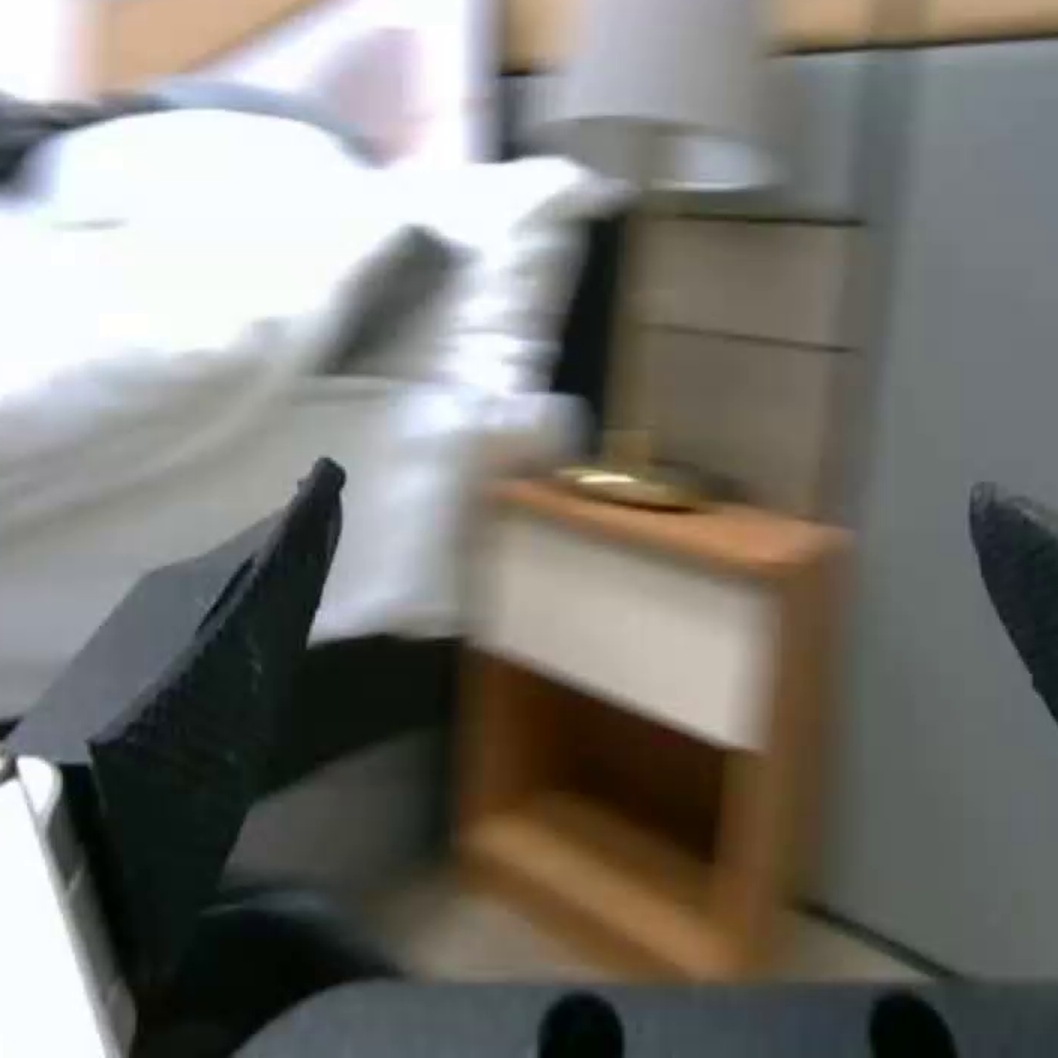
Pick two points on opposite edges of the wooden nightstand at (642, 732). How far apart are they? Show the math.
Real size ≈ 44.6 cm
Edge pixels: (464, 705), (813, 759)
Apparent size = √((813 - 464)² + (759 - 705)²) = 353 px
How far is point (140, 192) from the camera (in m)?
0.725
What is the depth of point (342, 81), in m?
1.354
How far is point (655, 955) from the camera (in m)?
0.831
